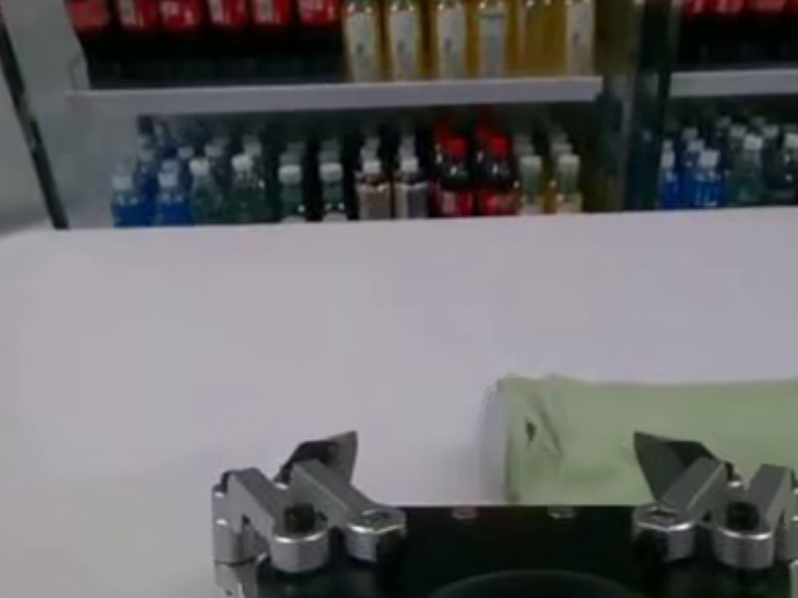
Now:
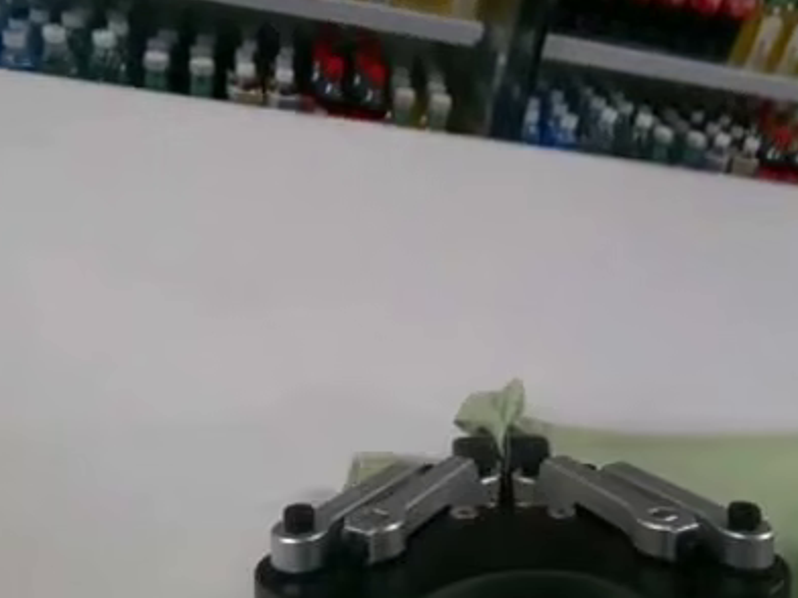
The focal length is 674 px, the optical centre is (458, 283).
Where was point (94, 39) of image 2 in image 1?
[234, 164]
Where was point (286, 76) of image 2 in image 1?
[410, 165]
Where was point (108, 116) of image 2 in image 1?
[244, 260]
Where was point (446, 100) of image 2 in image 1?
[574, 160]
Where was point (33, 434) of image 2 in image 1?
out of view
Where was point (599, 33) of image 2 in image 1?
[728, 59]
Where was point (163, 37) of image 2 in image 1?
[293, 150]
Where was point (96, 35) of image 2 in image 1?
[235, 160]
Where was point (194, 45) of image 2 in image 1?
[321, 152]
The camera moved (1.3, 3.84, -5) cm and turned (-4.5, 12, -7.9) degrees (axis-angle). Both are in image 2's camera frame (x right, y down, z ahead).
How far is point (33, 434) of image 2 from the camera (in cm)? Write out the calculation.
Match in image 1: out of view, so can't triangulate
Depth ≈ 24.4 cm
